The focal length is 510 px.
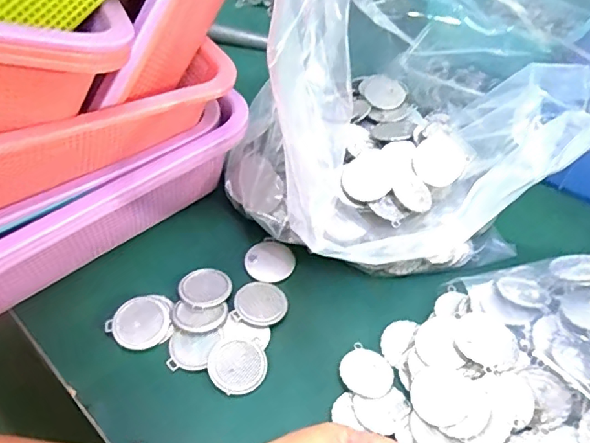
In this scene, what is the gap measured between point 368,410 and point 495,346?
0.10 metres

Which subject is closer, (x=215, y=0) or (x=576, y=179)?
(x=215, y=0)

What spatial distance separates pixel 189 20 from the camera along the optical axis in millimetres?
353

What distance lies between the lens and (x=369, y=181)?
37.4 cm

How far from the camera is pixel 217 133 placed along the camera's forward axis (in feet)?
1.29

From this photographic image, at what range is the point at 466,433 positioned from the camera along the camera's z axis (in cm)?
32.5

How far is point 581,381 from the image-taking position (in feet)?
1.04

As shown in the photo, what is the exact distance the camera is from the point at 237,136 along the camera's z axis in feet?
1.30

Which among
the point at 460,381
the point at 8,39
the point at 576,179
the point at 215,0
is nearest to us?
the point at 8,39

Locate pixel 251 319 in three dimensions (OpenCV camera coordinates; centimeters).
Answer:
(-3.3, 7.3, 38.3)

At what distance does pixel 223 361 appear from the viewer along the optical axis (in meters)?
0.36

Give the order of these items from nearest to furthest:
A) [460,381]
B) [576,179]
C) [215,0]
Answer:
[460,381], [215,0], [576,179]

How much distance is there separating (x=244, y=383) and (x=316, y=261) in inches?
4.59

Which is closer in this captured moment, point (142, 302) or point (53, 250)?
point (53, 250)

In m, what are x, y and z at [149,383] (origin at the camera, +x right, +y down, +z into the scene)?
(-0.101, 0.112, 0.354)

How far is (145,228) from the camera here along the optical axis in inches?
17.03

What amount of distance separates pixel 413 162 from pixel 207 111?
0.17 m

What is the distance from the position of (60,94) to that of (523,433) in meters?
0.35

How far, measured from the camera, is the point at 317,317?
0.39 m

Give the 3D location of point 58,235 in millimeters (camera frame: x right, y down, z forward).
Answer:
(-153, 9, 331)

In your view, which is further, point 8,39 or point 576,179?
point 576,179

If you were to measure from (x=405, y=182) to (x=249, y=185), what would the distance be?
0.411 feet

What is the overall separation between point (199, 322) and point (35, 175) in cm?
15.0
